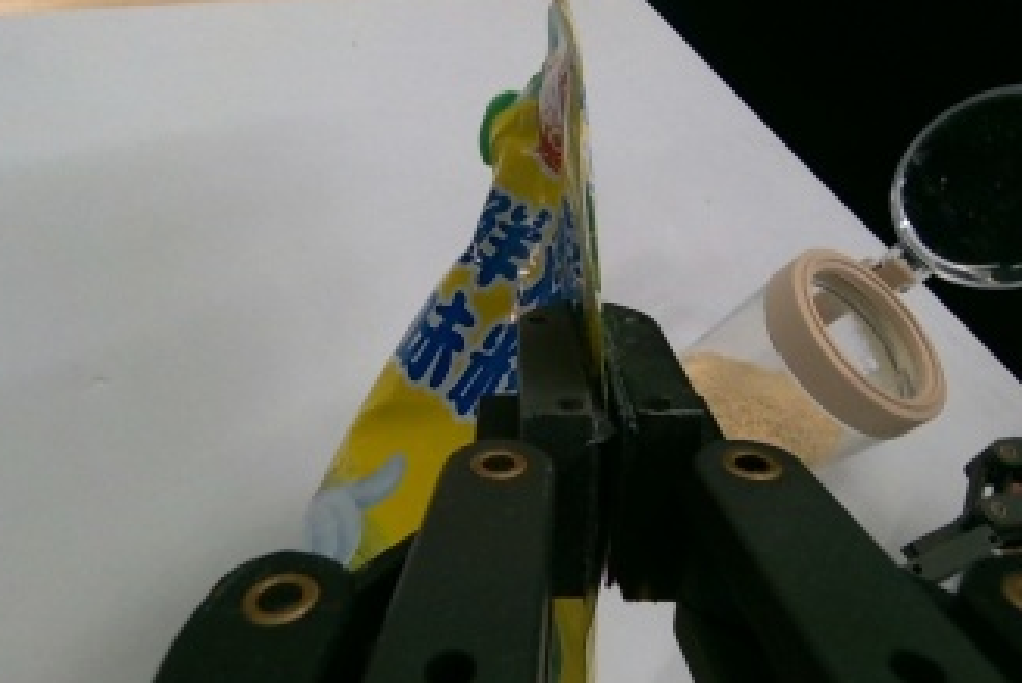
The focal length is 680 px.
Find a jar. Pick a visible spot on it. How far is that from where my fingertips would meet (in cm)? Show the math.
Where the fingertips would meet: at (574, 361), depth ~ 11.2 cm
Jar: at (814, 369), depth ~ 24.5 cm
Ahead = object depth - fingertip depth = 24.5 - 11.2 = 13.3 cm
Right of the fingertips ~ 9.9 cm
Down from the fingertips ~ 0.5 cm
Total distance = sqrt(ahead**2 + right**2 + down**2) = sqrt(13.3**2 + 9.9**2 + 0.5**2) = 16.6 cm
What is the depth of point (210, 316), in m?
0.241
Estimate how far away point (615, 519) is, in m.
0.084
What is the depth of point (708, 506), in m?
0.070
